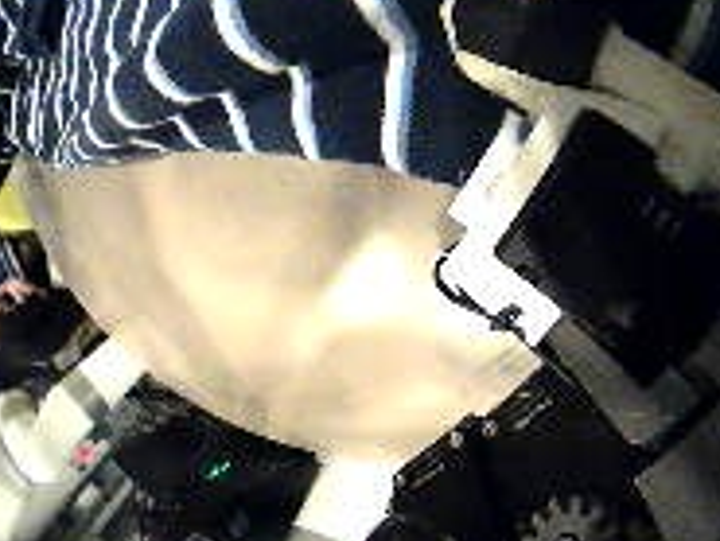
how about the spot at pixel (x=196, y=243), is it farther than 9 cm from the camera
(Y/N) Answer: Y
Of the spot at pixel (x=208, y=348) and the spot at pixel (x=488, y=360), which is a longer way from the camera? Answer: the spot at pixel (x=208, y=348)
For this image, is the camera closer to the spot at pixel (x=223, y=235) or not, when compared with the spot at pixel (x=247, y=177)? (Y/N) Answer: N
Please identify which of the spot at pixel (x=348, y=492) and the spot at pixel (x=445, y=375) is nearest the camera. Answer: the spot at pixel (x=445, y=375)
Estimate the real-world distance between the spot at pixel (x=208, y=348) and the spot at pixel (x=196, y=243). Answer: ~10.3 cm
